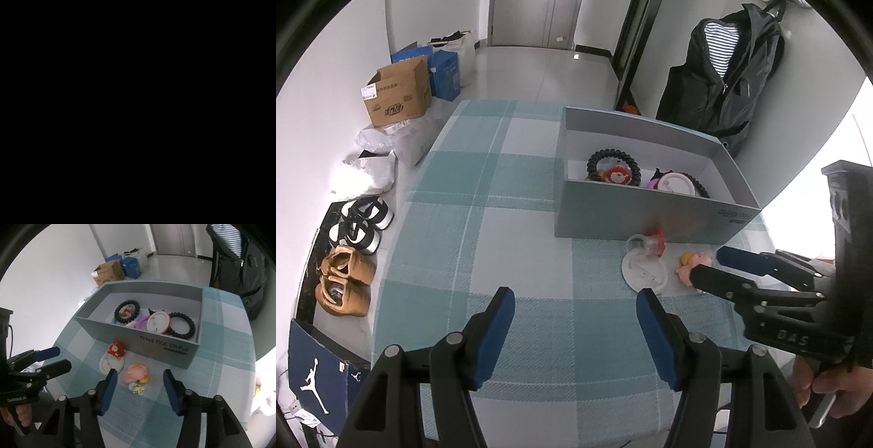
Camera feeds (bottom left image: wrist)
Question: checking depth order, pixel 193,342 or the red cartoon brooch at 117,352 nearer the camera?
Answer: pixel 193,342

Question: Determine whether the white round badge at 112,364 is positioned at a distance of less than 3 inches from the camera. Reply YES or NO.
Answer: NO.

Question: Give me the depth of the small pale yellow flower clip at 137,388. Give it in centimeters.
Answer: 12.3

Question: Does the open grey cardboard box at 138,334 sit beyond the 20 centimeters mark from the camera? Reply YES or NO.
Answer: NO.

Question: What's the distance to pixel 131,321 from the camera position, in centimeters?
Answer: 16.9

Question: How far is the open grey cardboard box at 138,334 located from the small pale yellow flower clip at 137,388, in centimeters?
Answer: 6.8

